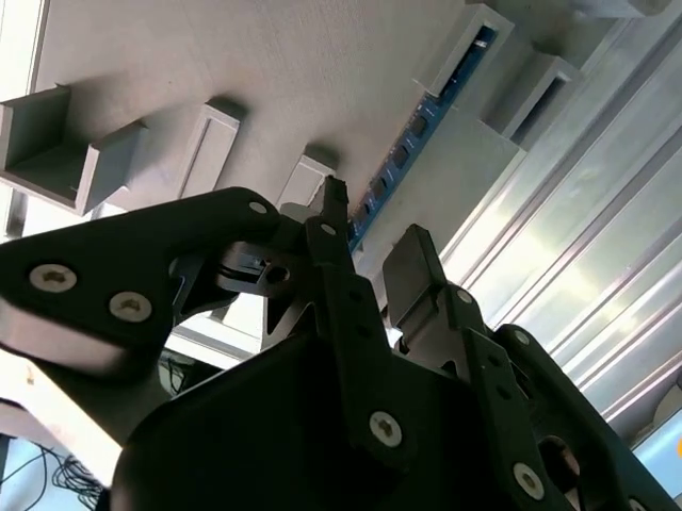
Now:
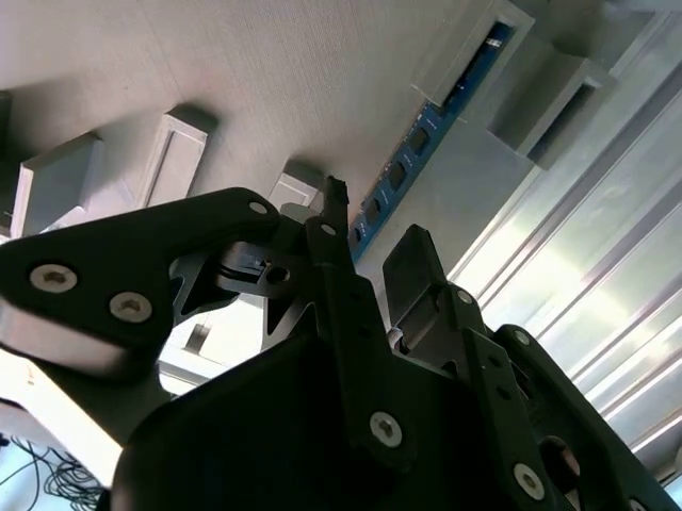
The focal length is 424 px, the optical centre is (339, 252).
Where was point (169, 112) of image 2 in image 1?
[207, 102]
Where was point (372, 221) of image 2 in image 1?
[379, 197]
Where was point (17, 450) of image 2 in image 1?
[26, 443]
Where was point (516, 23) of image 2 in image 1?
[499, 28]
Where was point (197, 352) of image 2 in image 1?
[221, 322]
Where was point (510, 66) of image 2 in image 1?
[497, 63]
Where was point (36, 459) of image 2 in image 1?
[45, 452]
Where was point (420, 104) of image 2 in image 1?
[420, 96]
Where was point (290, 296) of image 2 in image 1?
on the gripper
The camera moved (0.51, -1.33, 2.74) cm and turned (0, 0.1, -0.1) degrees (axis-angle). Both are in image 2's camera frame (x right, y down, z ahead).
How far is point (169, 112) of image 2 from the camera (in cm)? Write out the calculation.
Match in image 1: (207, 102)
Lens distortion: small
With the camera's turn undone = (207, 102) rotated by (0, -0.1, 0.1) degrees = (206, 102)
Disparity in x = 206 - 169 = 37 px
Pixels from centre = 206 - 339 = -133 px
Depth = (focal length * move right - pixels from centre * move ahead) / disparity = (424 * 0.51 - (-133) * 2.74) / 37 = (216.24 - (-364.42)) / 37 = 580.66 / 37 = 15.7 cm
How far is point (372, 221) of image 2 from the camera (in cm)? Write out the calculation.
Match in image 1: (379, 197)
Lens distortion: small
With the camera's turn undone = (379, 197) rotated by (0, -0.1, 0.1) degrees = (378, 197)
Disparity in y = 197 - 221 = -24 px
Pixels from centre = 197 - 252 = -55 px
Depth = (focal length * move down - pixels from centre * move ahead) / disparity = (424 * (-1.33) - (-55) * 2.74) / (-24) = (-563.92 - (-150.7)) / (-24) = -413.22 / (-24) = 17.2 cm
